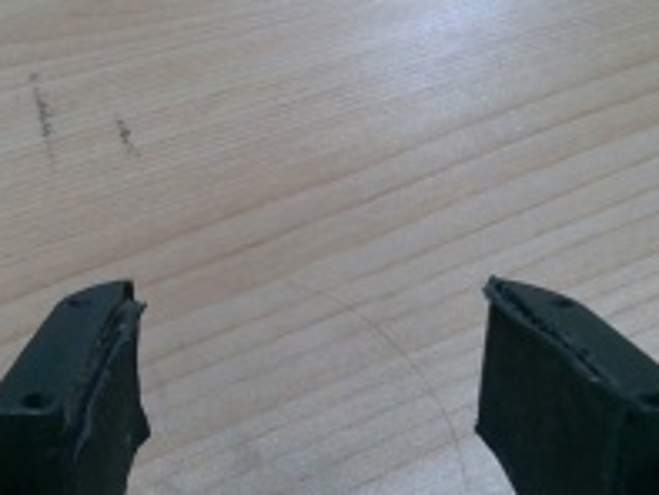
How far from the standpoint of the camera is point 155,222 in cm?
18.1

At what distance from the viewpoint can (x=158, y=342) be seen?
6.27 inches

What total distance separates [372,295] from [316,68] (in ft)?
0.266

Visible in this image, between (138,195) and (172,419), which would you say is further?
(138,195)

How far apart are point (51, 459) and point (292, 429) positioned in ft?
0.271

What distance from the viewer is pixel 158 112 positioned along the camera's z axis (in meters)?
0.205

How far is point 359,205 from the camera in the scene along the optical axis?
7.25 inches

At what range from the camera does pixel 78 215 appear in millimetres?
182

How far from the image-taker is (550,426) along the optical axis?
8.7 cm

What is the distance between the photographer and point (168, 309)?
16.5cm

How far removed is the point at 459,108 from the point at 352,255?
0.190 ft

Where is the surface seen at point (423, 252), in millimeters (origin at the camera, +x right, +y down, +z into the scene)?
(21, 1, 175)

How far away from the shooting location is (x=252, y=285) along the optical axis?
169 millimetres

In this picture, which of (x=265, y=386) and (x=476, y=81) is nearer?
(x=265, y=386)

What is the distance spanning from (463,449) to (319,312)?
4.3cm

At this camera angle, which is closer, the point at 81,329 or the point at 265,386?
the point at 81,329

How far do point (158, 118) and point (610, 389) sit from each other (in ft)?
0.518

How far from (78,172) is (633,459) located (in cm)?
15.8

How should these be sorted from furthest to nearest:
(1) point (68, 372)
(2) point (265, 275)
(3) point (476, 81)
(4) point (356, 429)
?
(3) point (476, 81)
(2) point (265, 275)
(4) point (356, 429)
(1) point (68, 372)

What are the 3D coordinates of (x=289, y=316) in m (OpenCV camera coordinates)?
(-0.009, 0.016, 0.164)

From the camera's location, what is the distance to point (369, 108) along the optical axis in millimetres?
206

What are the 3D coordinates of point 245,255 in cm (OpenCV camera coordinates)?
(-2.1, 0.2, 17.4)

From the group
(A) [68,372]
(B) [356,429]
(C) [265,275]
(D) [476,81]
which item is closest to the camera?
(A) [68,372]
